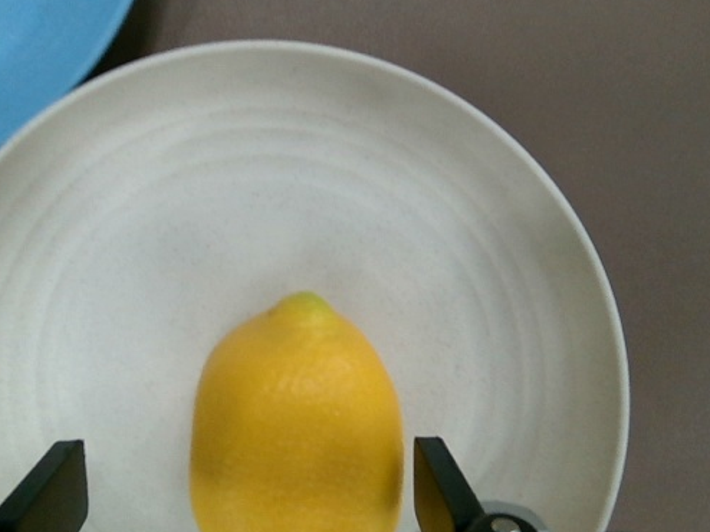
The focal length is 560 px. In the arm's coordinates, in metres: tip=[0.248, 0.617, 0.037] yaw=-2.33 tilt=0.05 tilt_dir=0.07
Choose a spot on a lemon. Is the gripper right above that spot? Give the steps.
Lemon: pixel (298, 452)
Where the gripper would land: (250, 447)
Error right in the picture ≈ 0.014 m
Error up in the picture ≈ 0.001 m
Picture right, in the arm's axes = (cos(yaw), sin(yaw)) = (cos(-2.33), sin(-2.33)) = (-0.688, -0.725)
Picture up, in the arm's axes = (-sin(yaw), cos(yaw)) = (0.725, -0.688)
Move = error right × picture right + error up × picture up = 0.014 × (-0.688, -0.725) + 0.001 × (0.725, -0.688) = (-0.009, -0.011) m
New position = tip + move = (0.248, 0.617) + (-0.009, -0.011) = (0.239, 0.606) m
Distance to move = √((-0.009)² + (-0.011)²) = 0.014 m
Lined up (within 0.02 m)? 0.014 < 0.02, so yes
